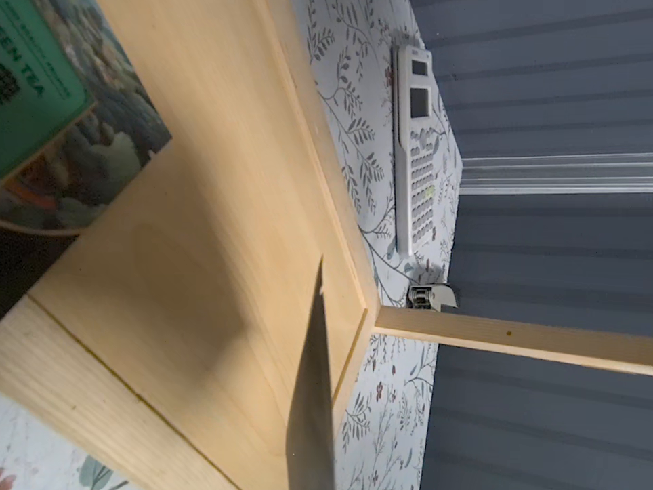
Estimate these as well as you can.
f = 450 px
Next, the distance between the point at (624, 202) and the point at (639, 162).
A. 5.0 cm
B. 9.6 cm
A
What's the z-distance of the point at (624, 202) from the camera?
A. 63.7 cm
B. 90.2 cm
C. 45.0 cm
A
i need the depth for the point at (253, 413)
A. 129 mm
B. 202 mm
B
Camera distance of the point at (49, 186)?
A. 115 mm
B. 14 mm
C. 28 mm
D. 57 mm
A
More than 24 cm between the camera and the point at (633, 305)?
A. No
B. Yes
B
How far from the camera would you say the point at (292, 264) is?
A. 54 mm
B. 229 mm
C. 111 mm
B
